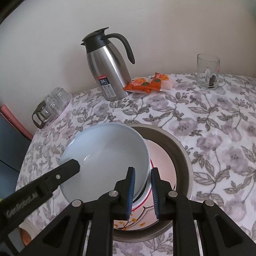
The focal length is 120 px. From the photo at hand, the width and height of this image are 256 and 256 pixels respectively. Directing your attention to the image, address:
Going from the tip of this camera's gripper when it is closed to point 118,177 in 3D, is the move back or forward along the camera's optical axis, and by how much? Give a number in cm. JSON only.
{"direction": "forward", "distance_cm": 2.1}

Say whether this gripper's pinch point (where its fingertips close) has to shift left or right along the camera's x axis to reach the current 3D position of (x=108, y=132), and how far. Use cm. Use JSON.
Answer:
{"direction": "left", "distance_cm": 4.2}

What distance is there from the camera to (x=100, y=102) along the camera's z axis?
1.611 ft

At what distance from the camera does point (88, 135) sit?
165 millimetres

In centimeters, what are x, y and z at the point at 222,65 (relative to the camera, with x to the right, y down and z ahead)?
(41.3, -30.2, 37.0)

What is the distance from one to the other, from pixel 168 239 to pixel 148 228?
7.2 centimetres

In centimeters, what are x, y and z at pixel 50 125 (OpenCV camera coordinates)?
(-40.7, -2.2, 54.3)

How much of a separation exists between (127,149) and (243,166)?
0.258 meters

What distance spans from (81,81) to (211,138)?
649mm

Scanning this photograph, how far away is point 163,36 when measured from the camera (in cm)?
36.6

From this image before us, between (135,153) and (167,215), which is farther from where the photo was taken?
(135,153)

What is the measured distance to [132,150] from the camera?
151 millimetres

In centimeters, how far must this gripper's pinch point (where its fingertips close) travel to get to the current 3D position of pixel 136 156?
2.4

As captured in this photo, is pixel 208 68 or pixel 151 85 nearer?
pixel 208 68

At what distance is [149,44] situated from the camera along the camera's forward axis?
40.8 cm

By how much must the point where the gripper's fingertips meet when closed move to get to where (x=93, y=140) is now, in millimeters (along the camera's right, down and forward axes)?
(-65, -30, 44)

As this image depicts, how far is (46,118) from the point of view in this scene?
0.573 metres

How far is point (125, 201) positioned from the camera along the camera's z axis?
6.9 centimetres

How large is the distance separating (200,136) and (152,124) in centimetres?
13.0

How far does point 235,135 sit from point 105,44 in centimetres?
45.9

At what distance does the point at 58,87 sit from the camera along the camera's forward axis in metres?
0.623

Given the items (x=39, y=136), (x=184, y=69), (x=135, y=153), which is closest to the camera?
(x=135, y=153)

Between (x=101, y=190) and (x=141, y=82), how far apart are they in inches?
14.60

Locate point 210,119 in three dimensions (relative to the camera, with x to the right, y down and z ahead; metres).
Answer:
(0.217, -0.027, 0.268)

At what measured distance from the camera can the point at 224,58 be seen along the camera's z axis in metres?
0.344

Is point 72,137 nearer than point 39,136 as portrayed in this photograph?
Yes

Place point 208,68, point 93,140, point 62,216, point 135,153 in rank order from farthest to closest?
point 208,68, point 93,140, point 135,153, point 62,216
